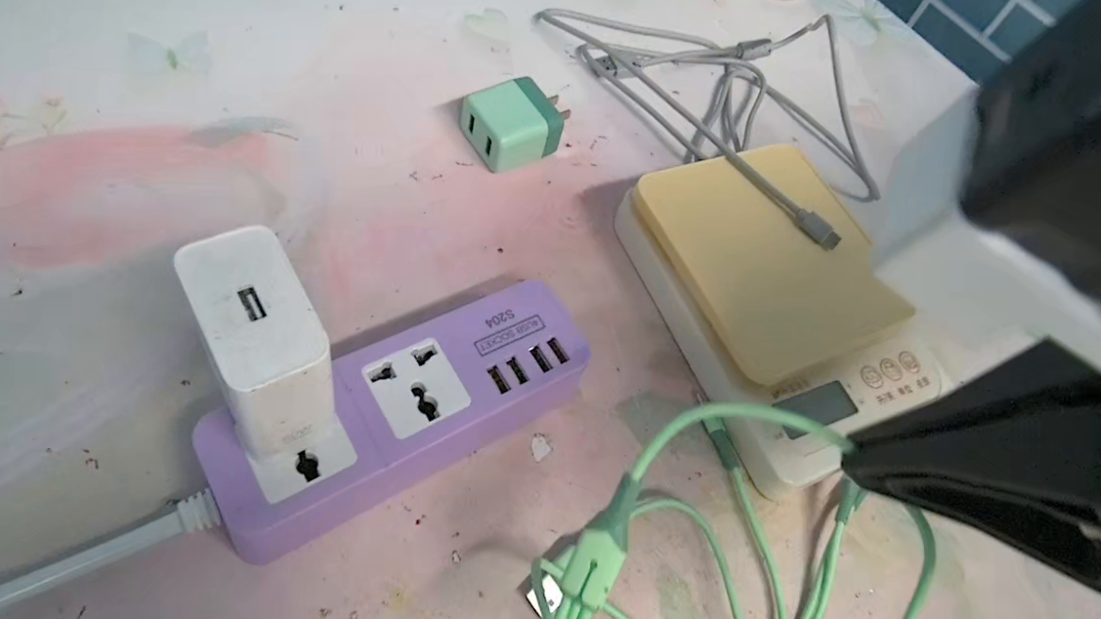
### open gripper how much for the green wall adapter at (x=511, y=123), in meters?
About 0.053 m, judging by the image.

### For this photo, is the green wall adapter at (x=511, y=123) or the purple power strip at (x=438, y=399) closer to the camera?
The nearer one is the purple power strip.

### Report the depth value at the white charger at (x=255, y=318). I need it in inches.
It's roughly 8.1 in from the lens.

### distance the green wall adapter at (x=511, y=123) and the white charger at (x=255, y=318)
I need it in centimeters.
Roughly 20.0 cm.

